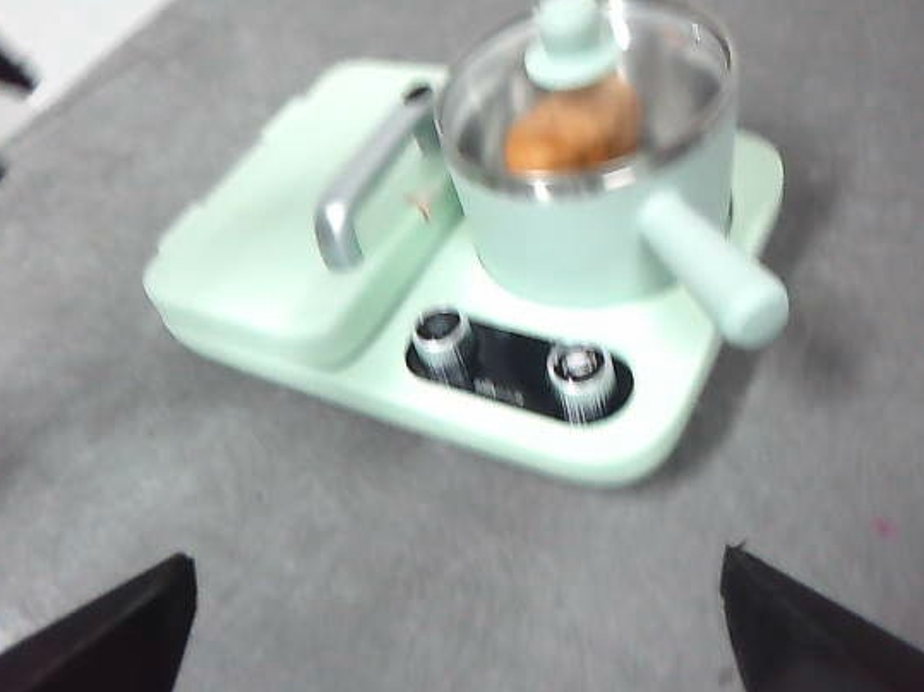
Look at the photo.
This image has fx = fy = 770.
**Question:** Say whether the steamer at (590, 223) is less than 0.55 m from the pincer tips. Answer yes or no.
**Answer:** yes

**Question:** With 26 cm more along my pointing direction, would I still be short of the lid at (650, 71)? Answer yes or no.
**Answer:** yes

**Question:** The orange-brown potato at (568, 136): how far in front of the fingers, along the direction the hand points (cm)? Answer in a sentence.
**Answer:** The orange-brown potato at (568, 136) lies ahead of the gripper tips, along the gripper axis, by 31.8 cm.

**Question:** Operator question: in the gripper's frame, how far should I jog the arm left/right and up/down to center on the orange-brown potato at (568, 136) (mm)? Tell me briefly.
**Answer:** You'd move 57 mm right and 50 mm up.

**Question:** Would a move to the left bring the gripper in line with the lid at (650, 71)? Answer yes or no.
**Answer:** no

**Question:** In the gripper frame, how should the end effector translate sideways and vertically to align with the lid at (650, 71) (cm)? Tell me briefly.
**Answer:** Move 10.5 cm right and 8.2 cm up.

